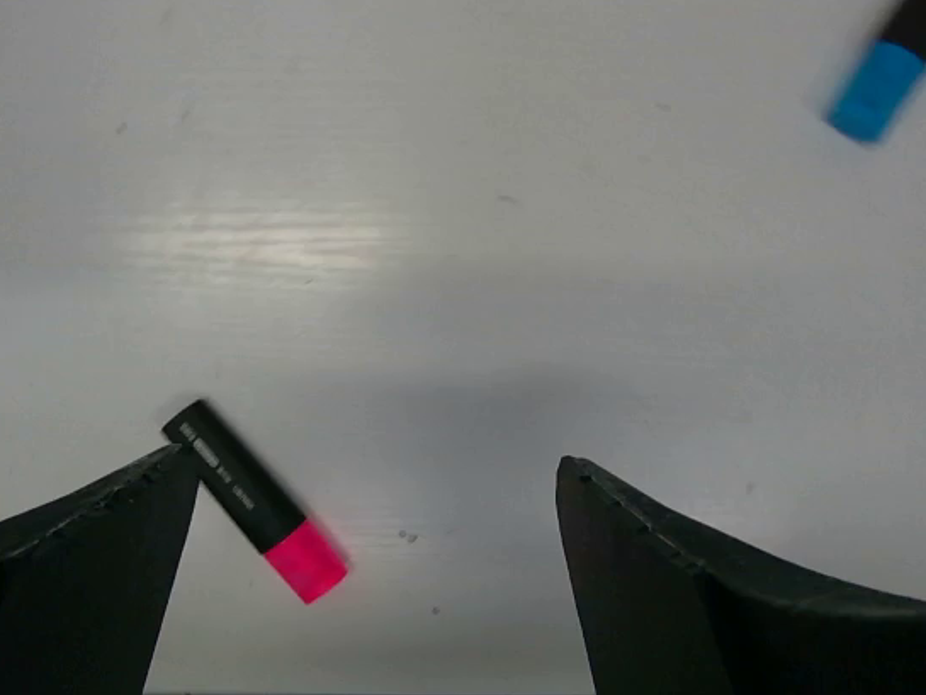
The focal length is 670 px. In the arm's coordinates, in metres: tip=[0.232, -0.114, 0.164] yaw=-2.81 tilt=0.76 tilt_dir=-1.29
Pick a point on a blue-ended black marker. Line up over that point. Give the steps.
Blue-ended black marker: at (896, 62)
Spot straight below the gripper: (370, 385)
Offset right in the image: about 0.216 m
Offset up in the image: about 0.137 m
Image right, in the arm's axes = (cos(yaw), sin(yaw)) = (cos(-2.81), sin(-2.81)) = (-0.946, -0.326)
Image up, in the arm's axes = (-sin(yaw), cos(yaw)) = (0.326, -0.946)
Move = offset right * image right + offset up * image up = 0.216 * (-0.946, -0.326) + 0.137 * (0.326, -0.946) = (-0.160, -0.200) m
New position = tip + move = (0.232, -0.114) + (-0.160, -0.200) = (0.072, -0.314) m
Distance to move = sqrt((-0.160)^2 + (-0.200)^2) = 0.256 m
Lined up before moving (within 0.02 m)? 0.256 >= 0.02, so no
